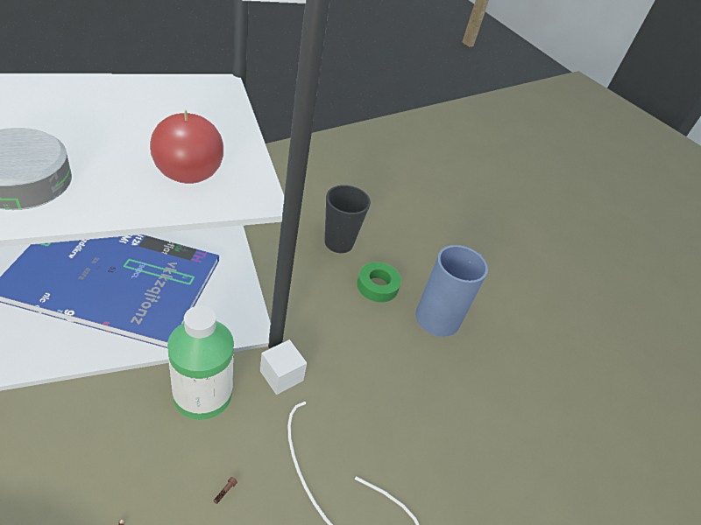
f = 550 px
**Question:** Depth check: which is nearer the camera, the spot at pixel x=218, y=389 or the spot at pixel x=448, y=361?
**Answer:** the spot at pixel x=218, y=389

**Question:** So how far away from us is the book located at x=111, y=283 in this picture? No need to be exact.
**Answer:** 70 centimeters

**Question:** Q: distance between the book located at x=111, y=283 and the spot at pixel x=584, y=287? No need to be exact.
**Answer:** 70 centimeters

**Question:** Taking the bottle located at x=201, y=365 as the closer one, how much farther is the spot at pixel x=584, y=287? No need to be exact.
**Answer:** 33 centimeters

